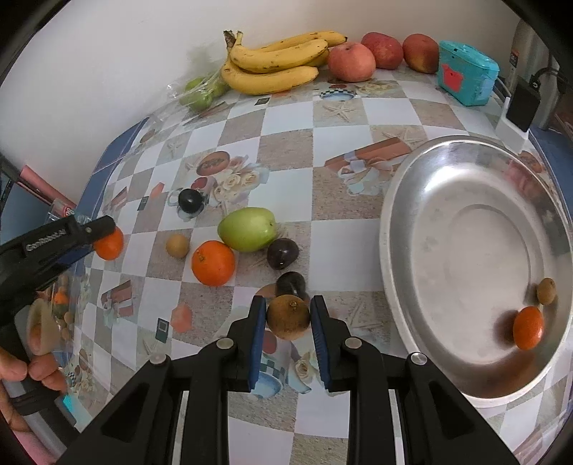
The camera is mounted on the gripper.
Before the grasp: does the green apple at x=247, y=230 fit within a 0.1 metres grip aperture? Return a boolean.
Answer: true
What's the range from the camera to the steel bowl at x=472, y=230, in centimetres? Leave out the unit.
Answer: 14.3
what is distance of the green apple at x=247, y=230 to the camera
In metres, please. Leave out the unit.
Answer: 0.170
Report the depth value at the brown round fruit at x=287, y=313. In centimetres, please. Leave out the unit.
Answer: 11.7
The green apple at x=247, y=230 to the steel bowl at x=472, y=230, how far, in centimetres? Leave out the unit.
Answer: 19.8
